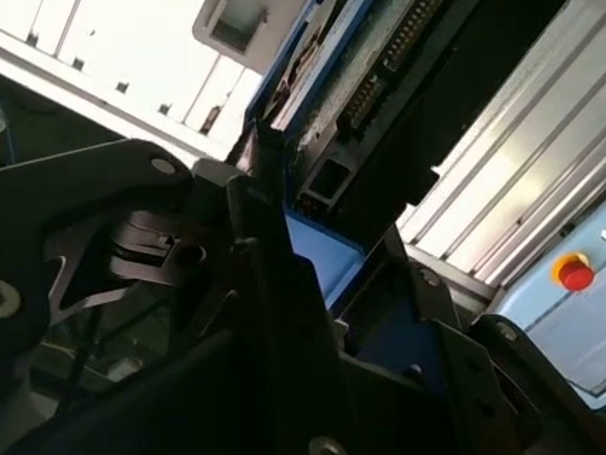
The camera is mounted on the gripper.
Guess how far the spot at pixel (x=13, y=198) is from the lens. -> Approximately 3.3 in.
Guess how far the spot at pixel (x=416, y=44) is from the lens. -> Approximately 4.8 in.
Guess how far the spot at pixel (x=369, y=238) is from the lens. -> Approximately 5.4 in.
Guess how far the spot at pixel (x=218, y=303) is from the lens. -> Approximately 3.9 in.
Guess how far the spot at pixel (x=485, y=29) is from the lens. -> Approximately 4.5 in.
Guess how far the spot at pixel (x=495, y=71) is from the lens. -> Approximately 4.7 in.
